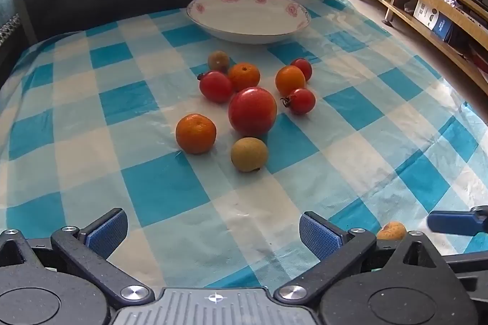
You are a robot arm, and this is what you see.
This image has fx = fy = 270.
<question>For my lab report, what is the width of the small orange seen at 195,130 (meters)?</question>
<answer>around 0.034 meters</answer>
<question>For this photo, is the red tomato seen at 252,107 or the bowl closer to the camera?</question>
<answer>the red tomato</answer>
